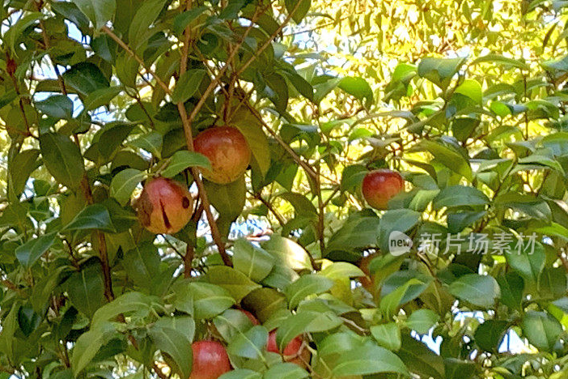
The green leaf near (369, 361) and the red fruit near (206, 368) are 0.20 metres apart.
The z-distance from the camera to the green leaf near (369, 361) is 1.17 metres.
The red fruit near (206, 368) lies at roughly 1.29 metres from the camera.
